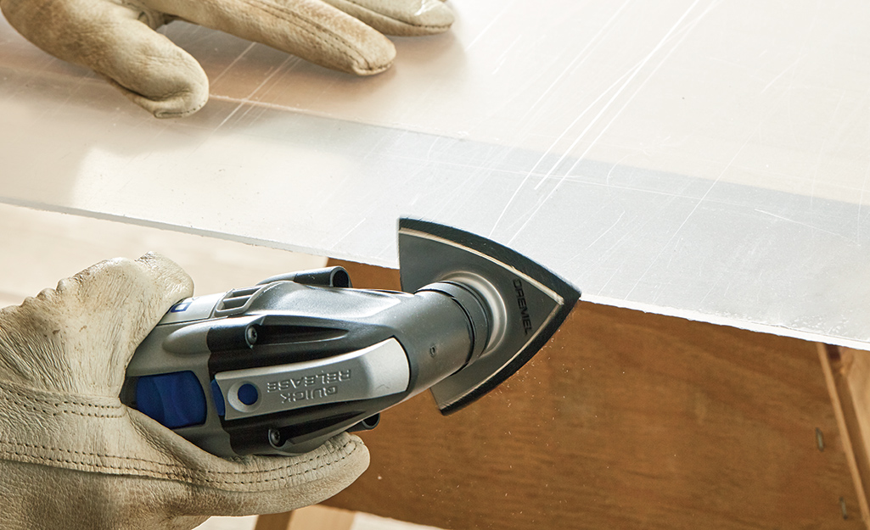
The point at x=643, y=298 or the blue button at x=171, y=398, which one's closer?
the blue button at x=171, y=398

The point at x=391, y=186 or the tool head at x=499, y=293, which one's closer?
the tool head at x=499, y=293

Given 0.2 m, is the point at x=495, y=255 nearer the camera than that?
no

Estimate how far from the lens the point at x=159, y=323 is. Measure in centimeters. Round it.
49 cm

